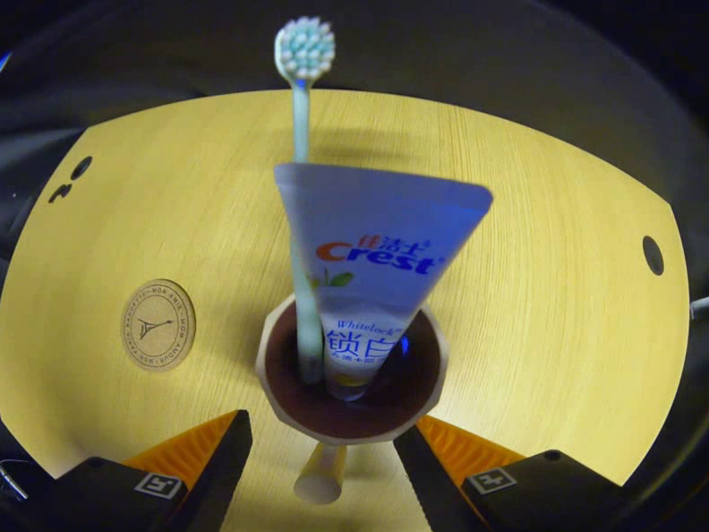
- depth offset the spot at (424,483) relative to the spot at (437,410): -0.113 m
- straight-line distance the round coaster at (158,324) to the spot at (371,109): 0.339 m
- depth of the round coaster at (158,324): 0.216 m
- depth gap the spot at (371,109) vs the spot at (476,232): 0.046 m
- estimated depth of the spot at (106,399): 0.189 m
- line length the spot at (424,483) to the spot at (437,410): 0.123 m
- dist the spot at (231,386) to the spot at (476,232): 0.257 m
